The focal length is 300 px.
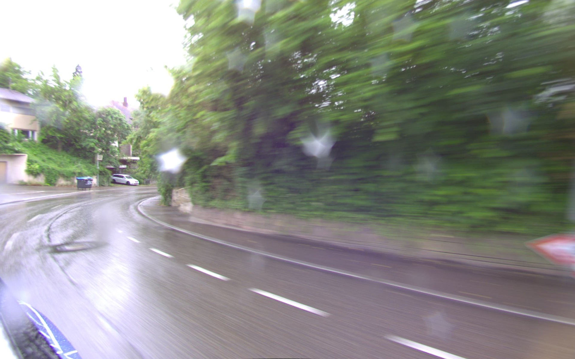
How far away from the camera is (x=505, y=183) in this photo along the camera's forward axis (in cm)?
468

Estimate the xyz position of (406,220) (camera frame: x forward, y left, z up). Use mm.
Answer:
(5849, -2409, -794)

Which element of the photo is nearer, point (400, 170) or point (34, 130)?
point (400, 170)

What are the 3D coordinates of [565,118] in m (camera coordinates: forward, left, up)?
(4.01, -3.80, 0.78)

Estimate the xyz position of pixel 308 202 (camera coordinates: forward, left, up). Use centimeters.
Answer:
(758, -63, -61)

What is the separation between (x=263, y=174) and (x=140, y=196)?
25364 millimetres

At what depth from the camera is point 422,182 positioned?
560 centimetres

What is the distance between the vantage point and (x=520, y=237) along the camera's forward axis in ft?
15.6

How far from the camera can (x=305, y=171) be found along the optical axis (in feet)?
24.5

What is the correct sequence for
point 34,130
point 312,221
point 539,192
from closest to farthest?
point 539,192
point 312,221
point 34,130

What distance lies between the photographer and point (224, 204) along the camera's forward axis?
10.3m

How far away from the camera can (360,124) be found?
6.00 m

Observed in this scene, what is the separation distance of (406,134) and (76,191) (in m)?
35.2

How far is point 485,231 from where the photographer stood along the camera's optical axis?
5.00m

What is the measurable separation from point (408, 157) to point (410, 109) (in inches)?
36.4

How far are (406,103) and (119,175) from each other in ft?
168

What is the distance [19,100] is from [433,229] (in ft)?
158

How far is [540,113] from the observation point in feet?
13.5

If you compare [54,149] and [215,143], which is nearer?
[215,143]

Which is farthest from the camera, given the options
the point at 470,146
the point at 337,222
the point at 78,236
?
the point at 78,236

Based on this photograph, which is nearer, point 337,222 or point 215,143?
point 337,222

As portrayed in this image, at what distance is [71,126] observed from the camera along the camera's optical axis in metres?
38.6

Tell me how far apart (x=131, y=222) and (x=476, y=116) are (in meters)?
11.5
